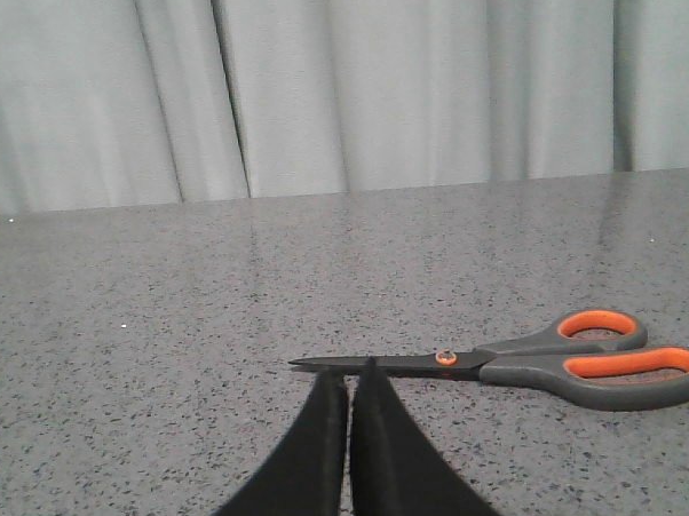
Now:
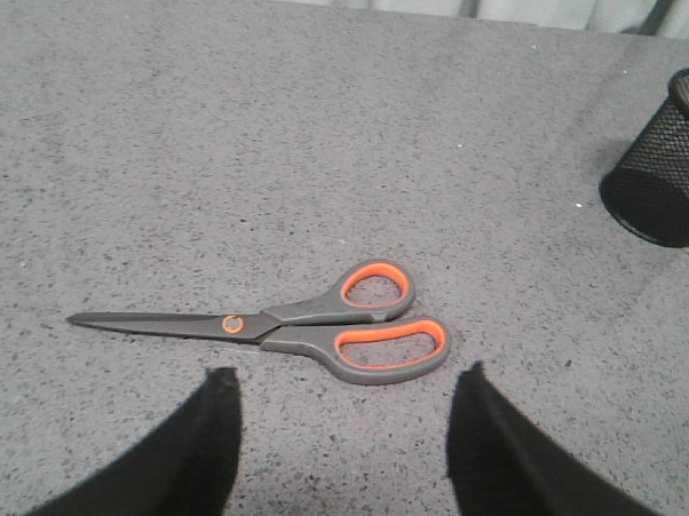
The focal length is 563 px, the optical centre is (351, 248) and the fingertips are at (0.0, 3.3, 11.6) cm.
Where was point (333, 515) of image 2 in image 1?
out of view
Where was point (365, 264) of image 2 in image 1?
[580, 312]
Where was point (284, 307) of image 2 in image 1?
[497, 343]
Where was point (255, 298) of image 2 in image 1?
[464, 348]
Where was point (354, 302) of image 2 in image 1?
[575, 339]
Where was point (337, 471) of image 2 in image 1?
[603, 484]
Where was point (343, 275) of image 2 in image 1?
[557, 320]
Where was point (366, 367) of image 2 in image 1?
[611, 384]
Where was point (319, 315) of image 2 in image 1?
[539, 347]
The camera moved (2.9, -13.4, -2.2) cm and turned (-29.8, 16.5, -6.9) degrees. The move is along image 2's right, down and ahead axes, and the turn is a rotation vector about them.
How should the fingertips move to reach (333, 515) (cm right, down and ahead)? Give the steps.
Match in image 1: out of view, so can't triangulate
Depth: about 25.7 cm
Right of the camera = (x - centre x) * depth / focal length = (333 - 351) * 25.7 / 563 = -0.8 cm
Down from the camera = (y - centre y) * depth / focal length = (515 - 248) * 25.7 / 563 = 12.2 cm
Offset = (right, down, depth) - fingertips = (-0.8, 12.2, 25.7) - (0.0, 3.3, 11.6) = (-0.8, 8.9, 14.1) cm
Would closing now pinch that exact spot? no
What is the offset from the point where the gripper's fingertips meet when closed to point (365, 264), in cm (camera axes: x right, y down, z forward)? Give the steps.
Match in image 1: (580, 312)
Lens distortion: small
With the camera's turn undone = (580, 312) rotated by (29.8, -16.5, 6.9) degrees = (422, 29)
Parallax in y = 29 - 264 = -235 px
Pixels from centre = 29 - 248 = -219 px
Depth = (focal length * move down - pixels from centre * move ahead) / parallax = (563 * (-13.4) - (-219) * (-2.2)) / (-235) = (-7544.2 - 481.8) / (-235) = -8026 / (-235) = 34.2 cm
Right of the camera = (x - centre x) * depth / focal length = (365 - 351) * 34.2 / 563 = 0.9 cm
Down from the camera = (y - centre y) * depth / focal length = (264 - 248) * 34.2 / 563 = 1.0 cm
Offset = (right, down, depth) - fingertips = (0.9, 1.0, 34.2) - (0.0, 3.3, 11.6) = (0.9, -2.3, 22.6) cm
Would closing now pinch that exact spot? no
